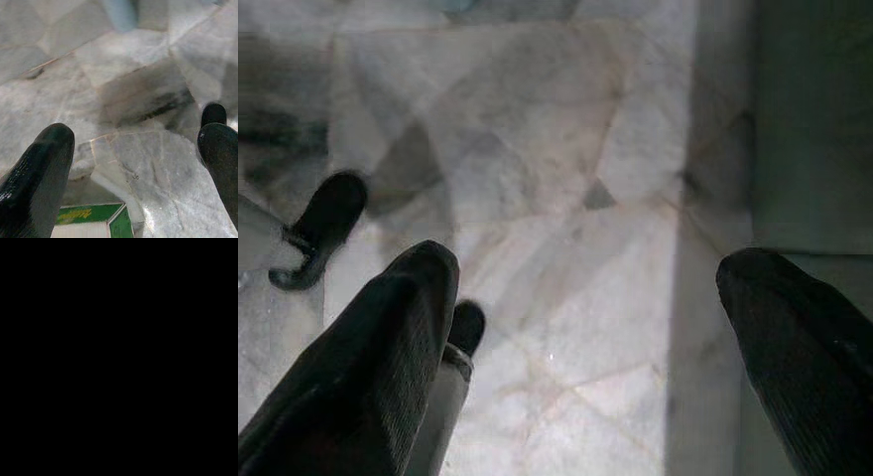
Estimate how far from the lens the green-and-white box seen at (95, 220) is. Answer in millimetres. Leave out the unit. 516
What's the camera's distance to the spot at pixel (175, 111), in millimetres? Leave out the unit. 619
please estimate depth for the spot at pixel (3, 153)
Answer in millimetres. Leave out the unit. 829
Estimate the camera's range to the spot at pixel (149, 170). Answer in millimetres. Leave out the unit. 634
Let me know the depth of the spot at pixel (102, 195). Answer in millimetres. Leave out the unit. 673
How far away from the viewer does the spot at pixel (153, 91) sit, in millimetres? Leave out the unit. 637
